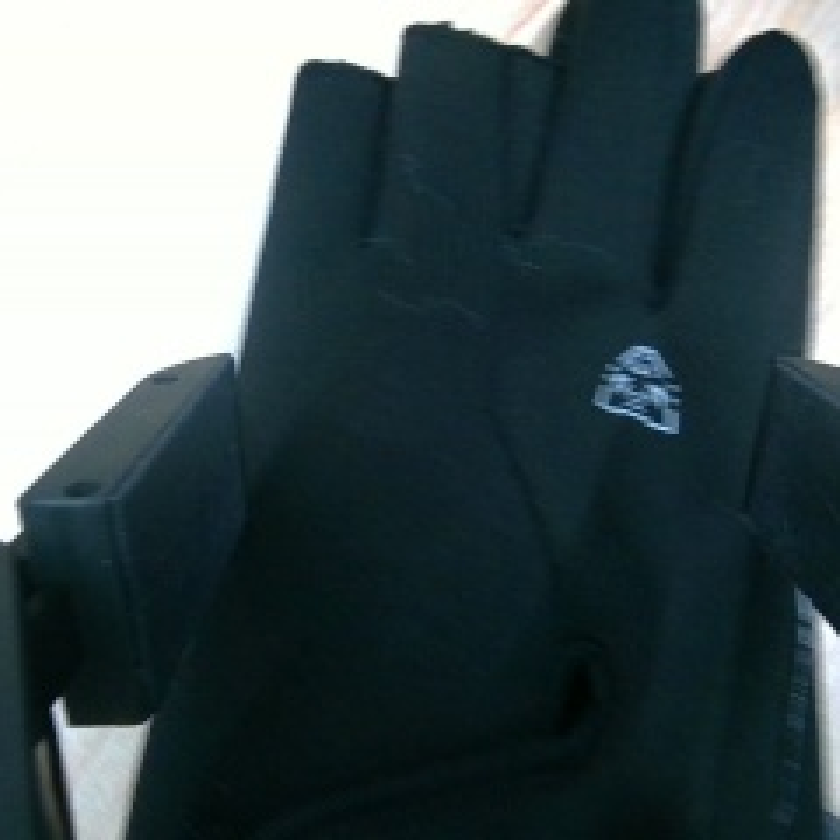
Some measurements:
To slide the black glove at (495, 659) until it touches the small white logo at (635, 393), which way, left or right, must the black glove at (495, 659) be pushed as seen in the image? right
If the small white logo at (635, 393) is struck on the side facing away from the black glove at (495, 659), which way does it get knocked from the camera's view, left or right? left
